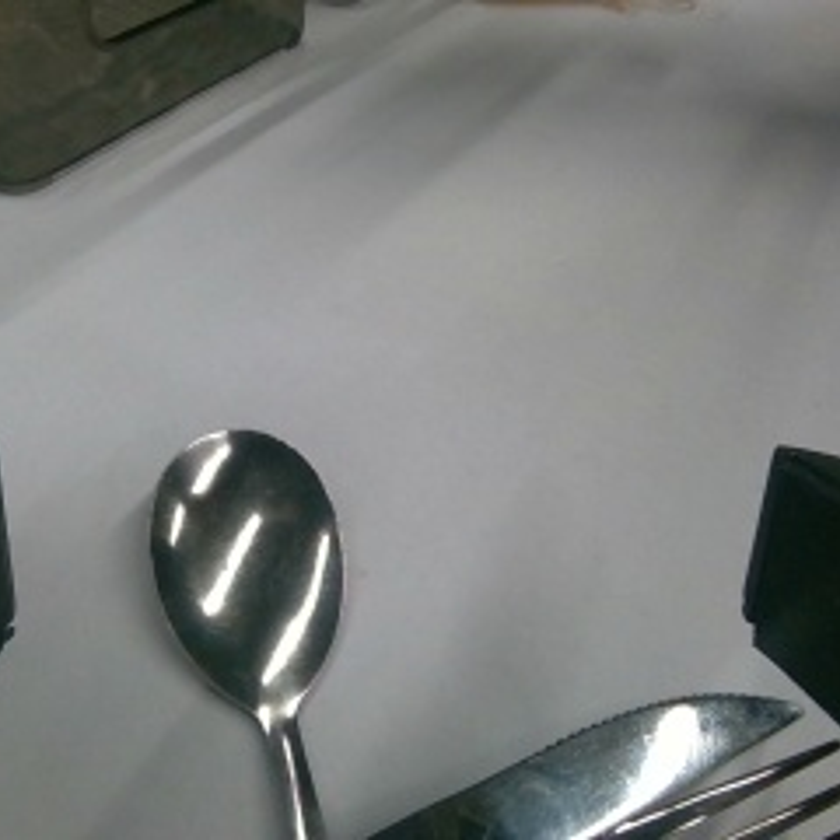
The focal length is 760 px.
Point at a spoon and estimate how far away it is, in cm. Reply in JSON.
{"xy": [243, 540], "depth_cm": 13.9}
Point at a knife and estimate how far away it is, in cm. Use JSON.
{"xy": [621, 764], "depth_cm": 12.7}
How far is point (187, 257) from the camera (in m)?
0.207
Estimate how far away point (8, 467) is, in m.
0.157
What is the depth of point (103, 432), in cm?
16.5
